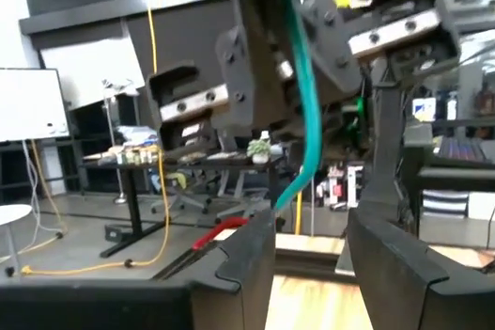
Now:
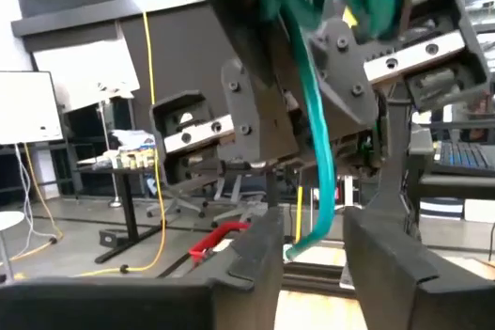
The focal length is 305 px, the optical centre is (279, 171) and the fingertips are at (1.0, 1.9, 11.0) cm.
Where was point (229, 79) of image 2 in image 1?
[224, 50]
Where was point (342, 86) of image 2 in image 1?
[328, 57]
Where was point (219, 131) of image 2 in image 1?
[213, 100]
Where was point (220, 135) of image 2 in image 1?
[214, 105]
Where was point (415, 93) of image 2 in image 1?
[396, 68]
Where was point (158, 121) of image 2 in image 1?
[154, 92]
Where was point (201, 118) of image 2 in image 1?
[196, 90]
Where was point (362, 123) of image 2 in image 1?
[345, 91]
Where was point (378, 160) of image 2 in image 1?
[366, 141]
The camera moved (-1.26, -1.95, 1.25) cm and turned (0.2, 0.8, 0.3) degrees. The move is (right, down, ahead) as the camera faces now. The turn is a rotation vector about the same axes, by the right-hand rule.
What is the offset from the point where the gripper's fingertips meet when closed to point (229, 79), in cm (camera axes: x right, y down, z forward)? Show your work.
Same point in image 1: (224, 50)
Lens distortion: small
With the camera's turn undone = (224, 50) rotated by (-0.2, -0.8, -0.3) degrees = (219, 51)
Disparity in y = 51 − 79 = -28 px
Pixels from centre = 51 − 171 = -120 px
Depth = (focal length × move down − pixels from centre × move ahead) ÷ disparity = (305 × (-1.95) − (-120) × 1.25) ÷ (-28) = (-594.75 − (-150)) ÷ (-28) = -444.75 ÷ (-28) = 15.9 cm
Right of the camera = (x − centre x) × depth ÷ focal length = (229 − 279) × 15.9 ÷ 305 = -2.6 cm
Down from the camera = (y − centre y) × depth ÷ focal length = (79 − 171) × 15.9 ÷ 305 = -4.8 cm
Offset = (right, down, depth) − fingertips = (-2.6, -4.8, 15.9) − (1.0, 1.9, 11.0) = (-3.6, -6.7, 4.9) cm
Would closing now pinch that exact spot? no
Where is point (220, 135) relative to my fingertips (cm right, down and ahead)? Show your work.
Same point in image 1: (214, 105)
Lens distortion: small
With the camera's turn undone = (214, 105) rotated by (-0.2, -0.8, -0.3) degrees = (209, 106)
Disparity in y = 106 − 135 = -29 px
Pixels from centre = 106 − 171 = -65 px
Depth = (focal length × move down − pixels from centre × move ahead) ÷ disparity = (305 × (-1.95) − (-65) × 1.25) ÷ (-29) = (-594.75 − (-81.25)) ÷ (-29) = -513.5 ÷ (-29) = 17.7 cm
Right of the camera = (x − centre x) × depth ÷ focal length = (220 − 279) × 17.7 ÷ 305 = -3.4 cm
Down from the camera = (y − centre y) × depth ÷ focal length = (135 − 171) × 17.7 ÷ 305 = -2.1 cm
Offset = (right, down, depth) − fingertips = (-3.4, -2.1, 17.7) − (1.0, 1.9, 11.0) = (-4.4, -4.0, 6.7) cm
Would closing now pinch that exact spot? no
